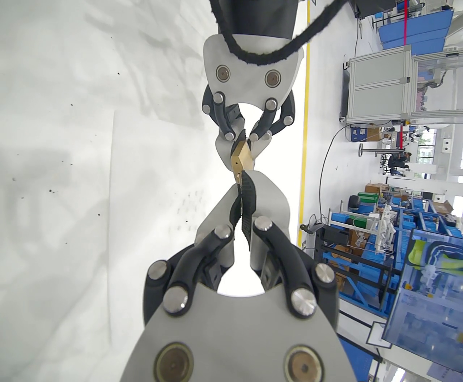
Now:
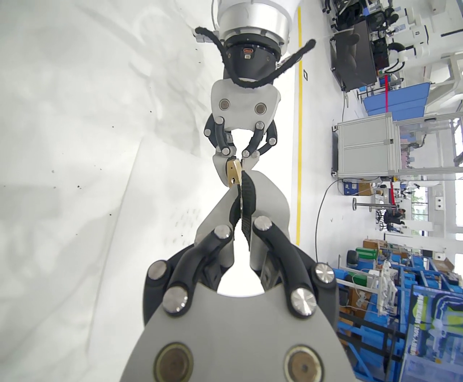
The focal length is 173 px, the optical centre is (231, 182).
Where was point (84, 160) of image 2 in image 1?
[53, 157]
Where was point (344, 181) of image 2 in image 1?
[353, 126]
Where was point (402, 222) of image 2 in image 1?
[406, 165]
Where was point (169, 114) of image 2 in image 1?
[149, 74]
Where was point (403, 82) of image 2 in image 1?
[424, 8]
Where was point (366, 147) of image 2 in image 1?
[379, 86]
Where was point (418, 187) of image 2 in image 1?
[427, 129]
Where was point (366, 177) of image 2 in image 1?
[377, 121]
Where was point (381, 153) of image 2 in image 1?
[395, 93]
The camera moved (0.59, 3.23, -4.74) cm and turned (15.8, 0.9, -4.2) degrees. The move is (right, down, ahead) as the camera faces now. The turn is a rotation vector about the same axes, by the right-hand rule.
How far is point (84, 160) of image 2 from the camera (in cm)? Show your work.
Same point in image 1: (53, 157)
Lens distortion: too large to triangulate
Depth by eye ≈ 19.9 cm
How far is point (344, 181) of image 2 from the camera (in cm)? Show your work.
Same point in image 1: (353, 126)
Lens distortion: small
Corrected for the turn = (353, 126) rotated by (-15.8, -0.9, 4.2) degrees = (346, 184)
Parallax in y = 184 - 181 = 3 px, too small to triangulate
Depth by eye ≈ 331.6 cm
